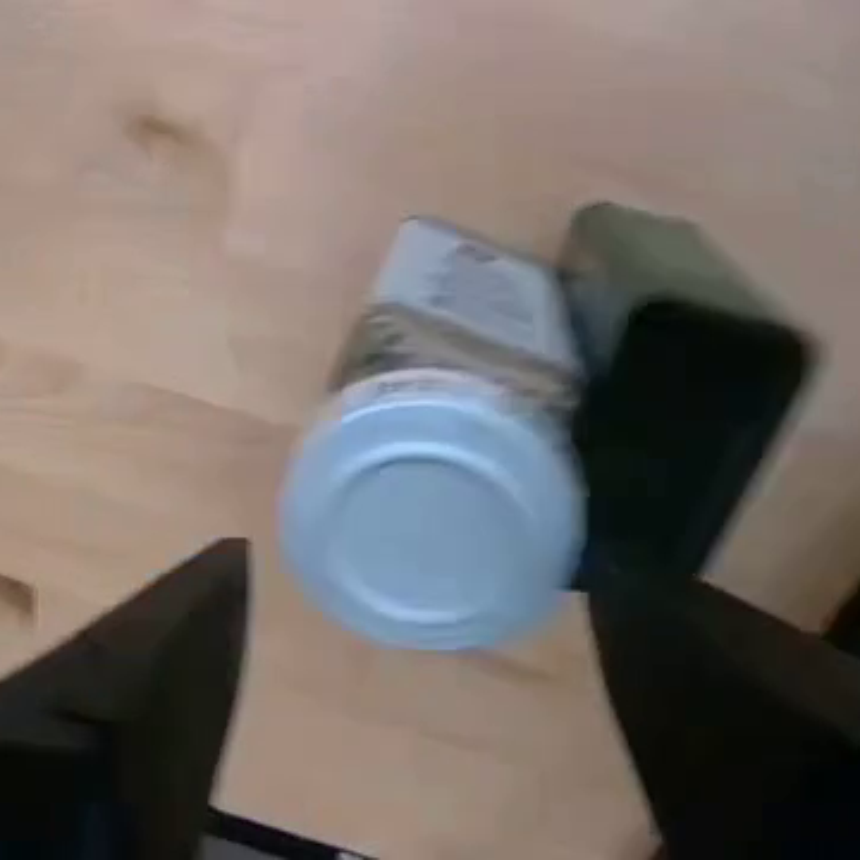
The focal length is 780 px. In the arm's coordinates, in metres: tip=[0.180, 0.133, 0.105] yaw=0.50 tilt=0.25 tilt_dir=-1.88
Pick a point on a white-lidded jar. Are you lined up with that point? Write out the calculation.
White-lidded jar: pixel (431, 526)
Where the gripper would land: (426, 531)
Error right in the image ≈ 0.000 m
Error up in the image ≈ 0.001 m
Image right, in the arm's axes = (cos(yaw), sin(yaw)) = (cos(0.50), sin(0.50)) = (0.878, 0.479)
Image up, in the arm's axes = (-sin(yaw), cos(yaw)) = (-0.479, 0.878)
Move = error right · image right + error up · image up = 0.000 · (0.878, 0.479) + 0.001 · (-0.479, 0.878) = (0.000, 0.001) m
Target = tip + move = (0.180, 0.133) + (0.000, 0.001) = (0.180, 0.134) m
Distance to move = √(0.000² + 0.001²) = 0.001 m
Lined up (within 0.02 m)? 0.001 < 0.02, so yes
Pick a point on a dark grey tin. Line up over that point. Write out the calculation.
Dark grey tin: pixel (665, 359)
Where the gripper would land: (426, 531)
Error right in the image ≈ 0.034 m
Error up in the image ≈ 0.019 m
Image right, in the arm's axes = (cos(yaw), sin(yaw)) = (cos(0.50), sin(0.50)) = (0.878, 0.479)
Image up, in the arm's axes = (-sin(yaw), cos(yaw)) = (-0.479, 0.878)
Move = error right · image right + error up · image up = 0.034 · (0.878, 0.479) + 0.019 · (-0.479, 0.878) = (0.021, 0.033) m
Target = tip + move = (0.180, 0.133) + (0.021, 0.033) = (0.201, 0.166) m
Distance to move = √(0.021² + 0.033²) = 0.039 m
Lined up already (within 0.02 m)? 0.039 ≥ 0.02, so no
